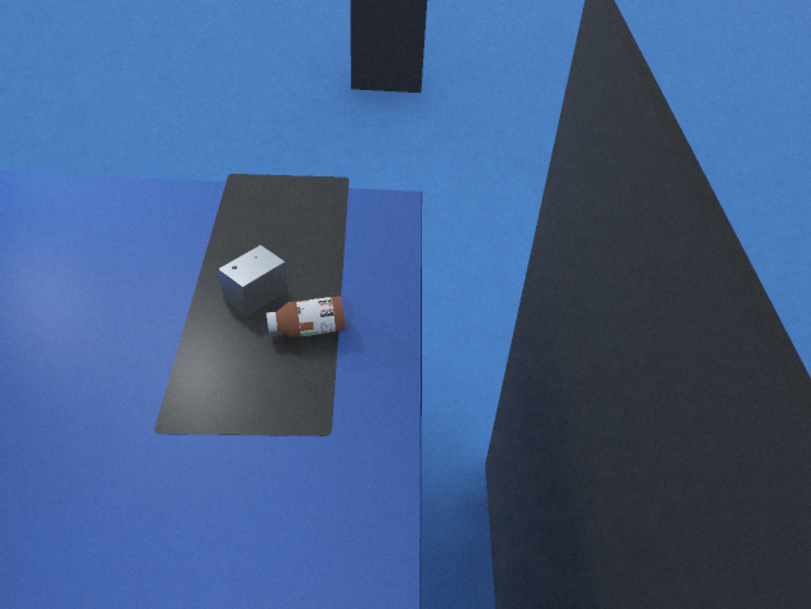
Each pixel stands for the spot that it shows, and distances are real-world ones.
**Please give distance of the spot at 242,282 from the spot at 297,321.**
10.9 cm

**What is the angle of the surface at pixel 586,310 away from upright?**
0 degrees

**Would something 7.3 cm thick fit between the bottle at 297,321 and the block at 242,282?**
nope

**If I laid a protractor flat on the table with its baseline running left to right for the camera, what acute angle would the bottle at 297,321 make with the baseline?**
13 degrees

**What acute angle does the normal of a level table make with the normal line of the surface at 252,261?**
0 degrees

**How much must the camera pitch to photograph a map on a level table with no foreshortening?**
47 degrees

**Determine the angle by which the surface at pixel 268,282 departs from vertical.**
0 degrees

